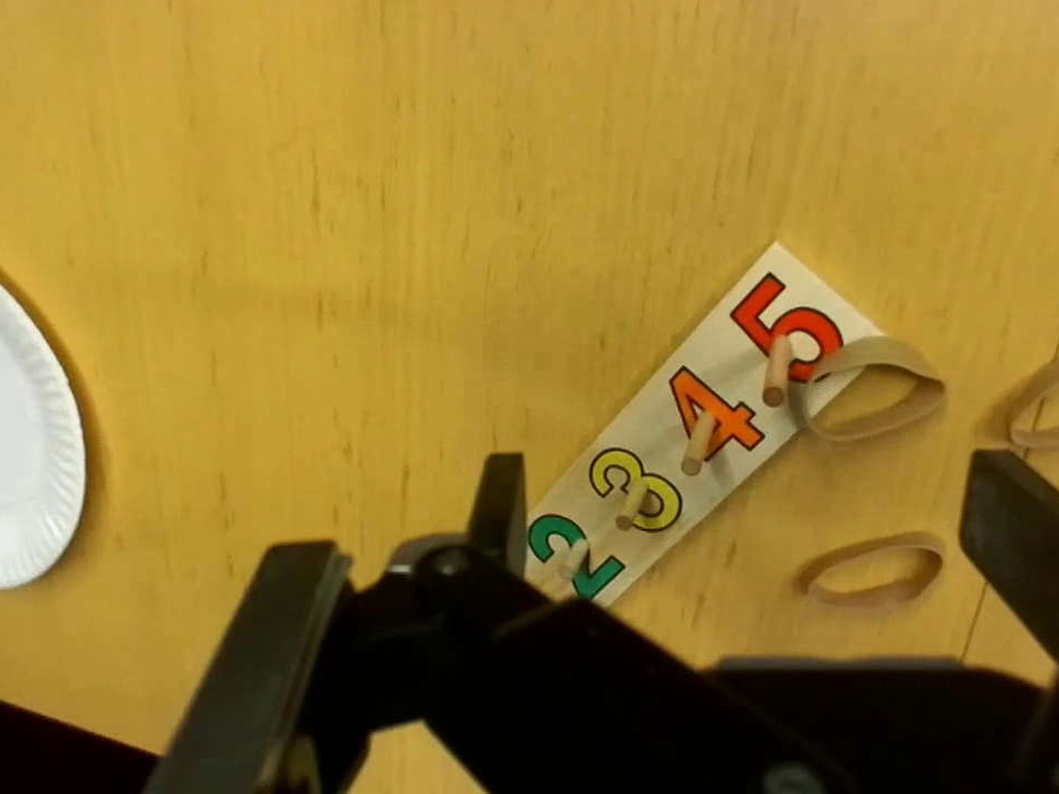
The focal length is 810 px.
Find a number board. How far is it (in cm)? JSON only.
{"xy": [779, 301], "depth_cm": 28.6}
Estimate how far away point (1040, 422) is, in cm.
28.5
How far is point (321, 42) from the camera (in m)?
0.32
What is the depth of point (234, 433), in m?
0.40
